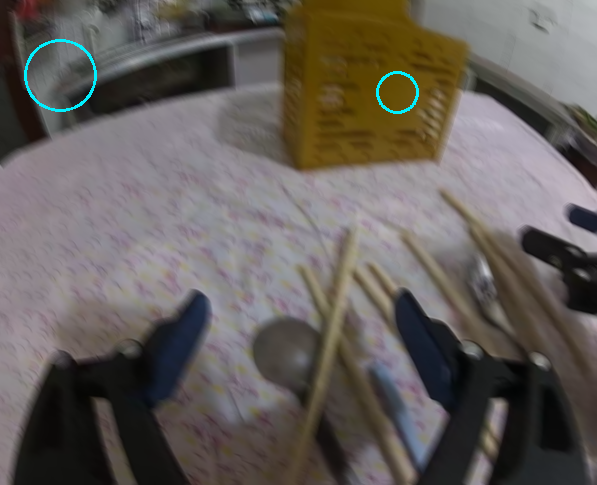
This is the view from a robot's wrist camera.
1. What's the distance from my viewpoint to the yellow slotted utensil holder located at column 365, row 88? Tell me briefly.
17.3cm or so.
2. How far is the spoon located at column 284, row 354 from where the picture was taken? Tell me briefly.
Looks like 12.9cm.
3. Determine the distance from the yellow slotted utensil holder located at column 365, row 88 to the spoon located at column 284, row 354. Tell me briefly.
Looks like 18.5cm.
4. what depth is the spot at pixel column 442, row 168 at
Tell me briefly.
Maybe 23.7cm.
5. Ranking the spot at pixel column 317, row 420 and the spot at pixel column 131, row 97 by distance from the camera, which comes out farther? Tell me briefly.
Looks like the spot at pixel column 131, row 97.
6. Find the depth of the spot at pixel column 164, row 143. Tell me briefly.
24.1cm, roughly.
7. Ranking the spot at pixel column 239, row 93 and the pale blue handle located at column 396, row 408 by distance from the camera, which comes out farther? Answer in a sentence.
That would be the spot at pixel column 239, row 93.
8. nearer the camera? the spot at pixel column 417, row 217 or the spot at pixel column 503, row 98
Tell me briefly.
Should be the spot at pixel column 417, row 217.
